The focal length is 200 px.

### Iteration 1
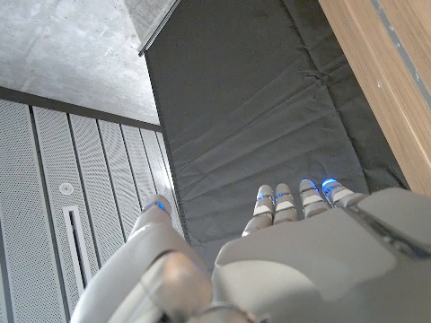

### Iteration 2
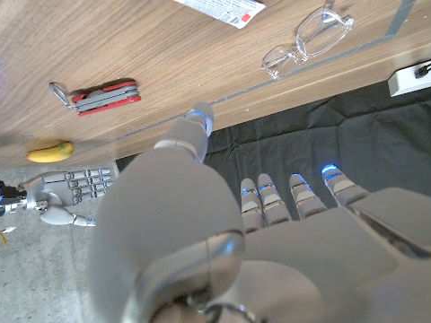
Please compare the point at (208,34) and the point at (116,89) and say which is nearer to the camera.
point at (208,34)

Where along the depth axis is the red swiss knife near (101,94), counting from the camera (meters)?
0.33

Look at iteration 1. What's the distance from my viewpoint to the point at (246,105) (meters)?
0.82

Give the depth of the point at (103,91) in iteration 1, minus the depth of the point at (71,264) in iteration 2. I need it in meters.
0.59

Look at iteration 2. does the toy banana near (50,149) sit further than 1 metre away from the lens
no

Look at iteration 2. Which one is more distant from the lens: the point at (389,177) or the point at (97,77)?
point at (389,177)

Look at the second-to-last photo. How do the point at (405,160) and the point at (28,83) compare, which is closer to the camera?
point at (405,160)

